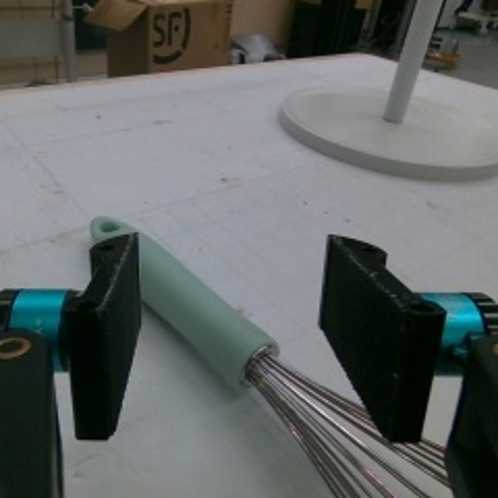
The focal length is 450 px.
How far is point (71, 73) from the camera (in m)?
2.00
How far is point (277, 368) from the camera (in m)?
0.18
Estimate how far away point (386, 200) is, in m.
0.32
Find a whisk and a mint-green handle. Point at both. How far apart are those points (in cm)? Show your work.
Whisk: at (326, 420), depth ≈ 16.9 cm
Mint-green handle: at (227, 339), depth ≈ 17.4 cm
Difference in the image plane ≈ 4.8 cm
Depth difference = 17.4 − 16.9 = 0.5 cm
Distance = √(difference in the image plane² + depth difference²) = √(4.8² + 0.5²) = 4.8 cm
